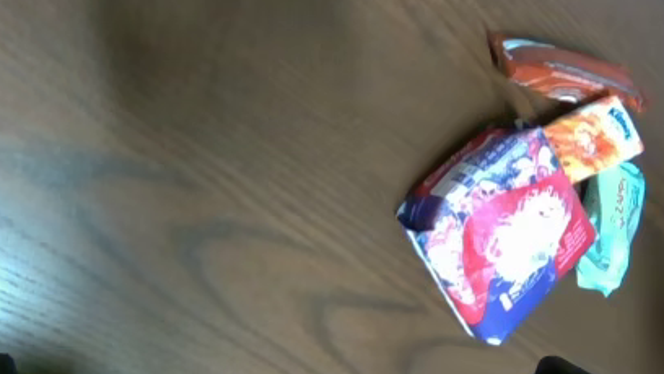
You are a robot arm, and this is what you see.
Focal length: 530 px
please estimate depth for the surface at (158, 62)
[cm] Digits only. -> 32.5
Depth estimate for the surface at (225, 7), please. [cm] Digits only. -> 34.3
Let me know whether the surface at (560, 220) is farther from the camera than 53 centimetres. Yes or no? -> No.
Report the depth value at the surface at (100, 184). [cm] Digits only. -> 31.5
